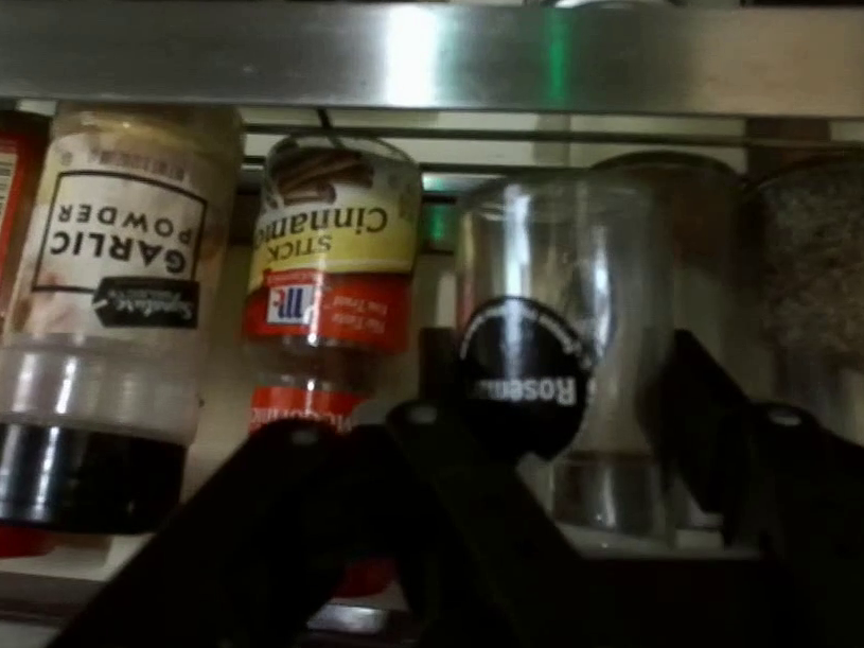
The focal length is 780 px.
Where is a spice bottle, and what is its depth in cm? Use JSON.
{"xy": [89, 390], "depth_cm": 15.6}
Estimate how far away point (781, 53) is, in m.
0.152
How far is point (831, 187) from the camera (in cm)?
18.6
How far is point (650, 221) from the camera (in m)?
0.151
